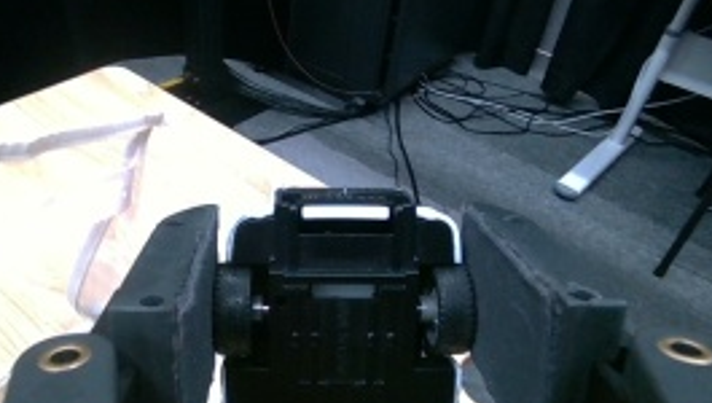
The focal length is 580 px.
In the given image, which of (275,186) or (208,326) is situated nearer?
(208,326)

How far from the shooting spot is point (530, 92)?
6.749 ft

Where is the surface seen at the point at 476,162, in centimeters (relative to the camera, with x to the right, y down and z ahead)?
(33.7, -11.0, 171.2)

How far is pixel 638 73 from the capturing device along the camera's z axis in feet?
6.204

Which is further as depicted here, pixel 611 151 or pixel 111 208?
pixel 611 151

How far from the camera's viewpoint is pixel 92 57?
1395 millimetres

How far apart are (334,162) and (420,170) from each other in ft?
0.783

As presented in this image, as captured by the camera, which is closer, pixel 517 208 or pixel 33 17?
pixel 33 17

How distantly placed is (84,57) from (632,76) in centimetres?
160.4

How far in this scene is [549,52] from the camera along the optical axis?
2118mm

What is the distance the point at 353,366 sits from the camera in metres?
0.094

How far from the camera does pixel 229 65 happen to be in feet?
5.945

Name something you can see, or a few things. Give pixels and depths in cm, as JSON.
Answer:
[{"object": "toy car", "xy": [339, 350], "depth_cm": 9.3}]

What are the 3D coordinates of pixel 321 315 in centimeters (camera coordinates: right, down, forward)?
(-0.6, 1.8, 9.2)

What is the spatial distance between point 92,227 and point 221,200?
166 mm

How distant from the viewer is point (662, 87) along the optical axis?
6.154ft

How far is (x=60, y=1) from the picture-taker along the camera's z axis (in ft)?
4.095

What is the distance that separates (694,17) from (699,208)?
0.614 meters
